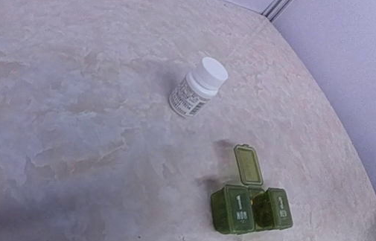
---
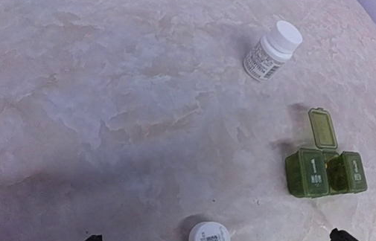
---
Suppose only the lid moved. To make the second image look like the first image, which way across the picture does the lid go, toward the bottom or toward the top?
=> toward the bottom
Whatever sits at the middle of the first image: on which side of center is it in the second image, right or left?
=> right
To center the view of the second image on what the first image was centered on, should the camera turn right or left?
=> right
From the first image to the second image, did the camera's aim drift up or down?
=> down
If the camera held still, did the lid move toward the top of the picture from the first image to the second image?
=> yes
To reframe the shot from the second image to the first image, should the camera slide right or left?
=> right
